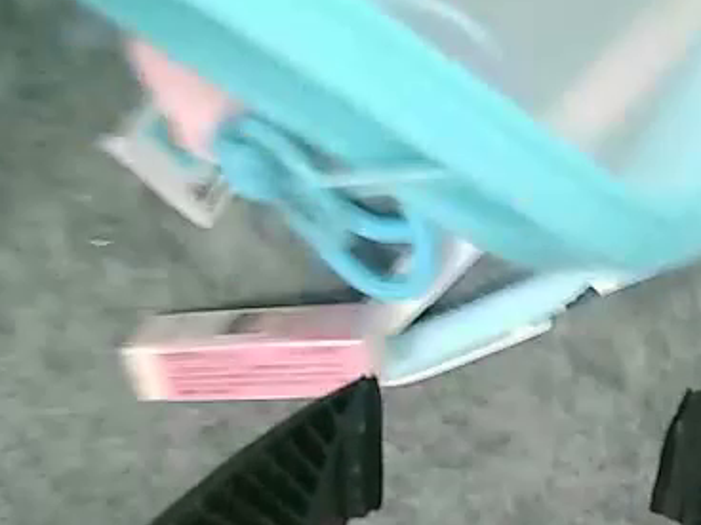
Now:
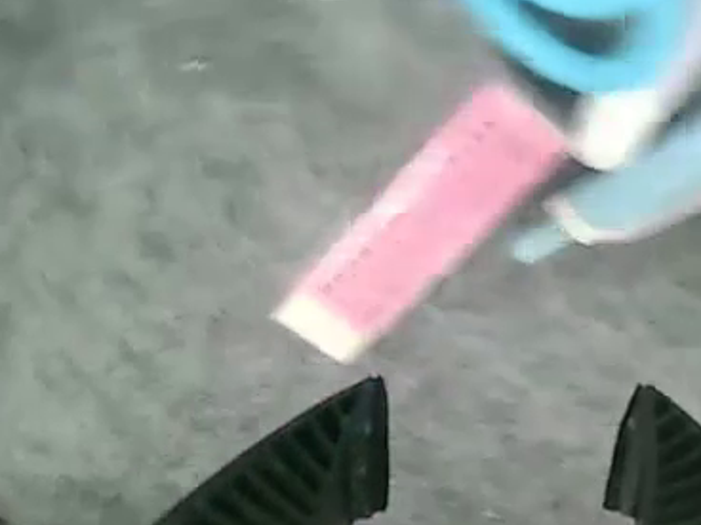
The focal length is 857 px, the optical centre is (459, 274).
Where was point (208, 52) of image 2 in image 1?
[113, 234]
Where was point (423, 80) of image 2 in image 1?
[266, 269]
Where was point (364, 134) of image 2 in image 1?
[221, 299]
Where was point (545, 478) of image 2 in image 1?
out of view
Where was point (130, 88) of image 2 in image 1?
[52, 252]
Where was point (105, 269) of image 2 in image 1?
[14, 375]
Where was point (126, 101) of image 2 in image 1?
[48, 261]
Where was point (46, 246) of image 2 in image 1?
out of view
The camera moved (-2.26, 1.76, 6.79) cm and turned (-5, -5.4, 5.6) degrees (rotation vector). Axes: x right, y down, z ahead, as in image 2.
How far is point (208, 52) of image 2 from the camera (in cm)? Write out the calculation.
Match in image 1: (113, 234)
Lens distortion: small
With the camera's turn undone = (113, 234) rotated by (5, 5.4, -5.6) degrees = (196, 190)
Disparity in y = 190 - 52 = 138 px
Pixels from centre = 190 - 274 = -84 px
Depth = (focal length · move down - pixels from centre · move ahead) / disparity = (857 · 1.76 - (-84) · 6.79) / 138 = (1508.32 - (-570.36)) / 138 = 2078.68 / 138 = 15.1 cm
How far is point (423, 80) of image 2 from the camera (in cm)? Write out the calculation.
Match in image 1: (266, 269)
Lens distortion: small
With the camera's turn undone = (266, 269) rotated by (5, 5.4, -5.6) degrees = (346, 209)
Disparity in y = 209 - 80 = 129 px
Pixels from centre = 209 - 274 = -65 px
Depth = (focal length · move down - pixels from centre · move ahead) / disparity = (857 · 1.76 - (-65) · 6.79) / 129 = (1508.32 - (-441.35)) / 129 = 1949.67 / 129 = 15.1 cm
